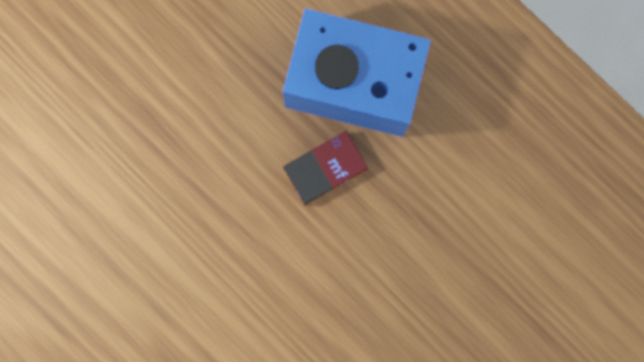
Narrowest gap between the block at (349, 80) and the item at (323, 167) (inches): 0.4
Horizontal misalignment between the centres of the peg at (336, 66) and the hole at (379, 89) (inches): 1.6
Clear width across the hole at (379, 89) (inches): 0.6
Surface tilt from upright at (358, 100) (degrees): 89
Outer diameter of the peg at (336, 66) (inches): 1.5
